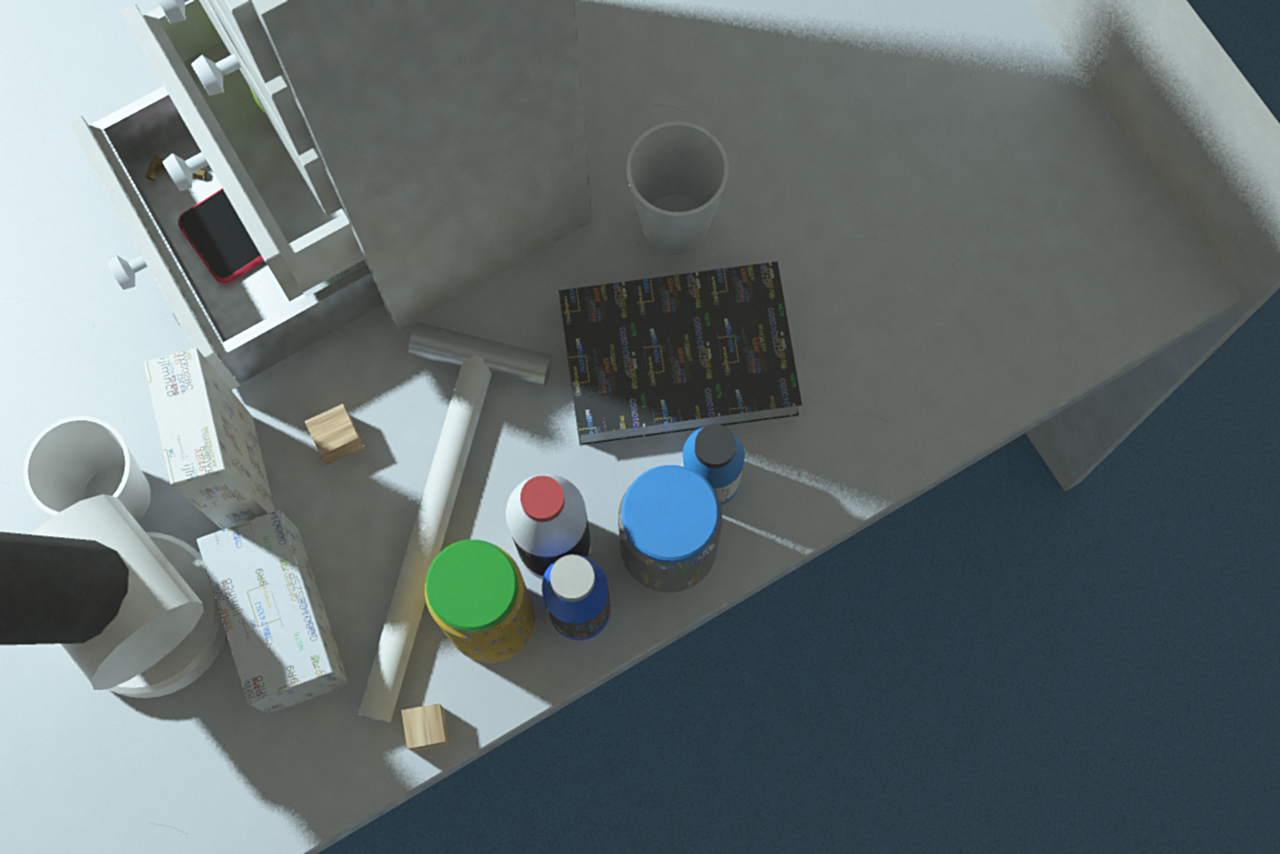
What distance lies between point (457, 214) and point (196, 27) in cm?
25.0

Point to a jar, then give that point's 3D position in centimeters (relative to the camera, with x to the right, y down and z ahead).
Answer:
(669,528), at (2.1, 7.1, 122.3)

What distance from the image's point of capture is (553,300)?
4.584 ft

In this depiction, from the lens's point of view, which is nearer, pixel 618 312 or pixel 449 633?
pixel 449 633

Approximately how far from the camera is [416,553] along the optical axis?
4.322ft

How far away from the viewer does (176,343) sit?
1389 mm

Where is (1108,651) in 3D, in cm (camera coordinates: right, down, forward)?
(52.8, 25.3, 196.3)

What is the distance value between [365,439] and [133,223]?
0.785ft

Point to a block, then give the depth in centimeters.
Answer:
(425, 727), 128.0 centimeters

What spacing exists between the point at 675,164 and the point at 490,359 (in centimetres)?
21.2

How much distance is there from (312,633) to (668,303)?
37.3 centimetres

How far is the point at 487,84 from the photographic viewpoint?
1.104 metres

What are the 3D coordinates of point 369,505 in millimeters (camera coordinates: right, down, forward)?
(-210, 61, 1353)

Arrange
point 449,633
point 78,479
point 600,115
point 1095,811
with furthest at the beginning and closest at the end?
point 1095,811
point 600,115
point 78,479
point 449,633

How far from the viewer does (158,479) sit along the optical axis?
4.461 feet

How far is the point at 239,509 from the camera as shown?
1282 millimetres

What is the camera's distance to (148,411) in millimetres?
1374

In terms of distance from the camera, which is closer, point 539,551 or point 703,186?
point 539,551

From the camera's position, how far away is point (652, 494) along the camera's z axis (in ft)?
4.032
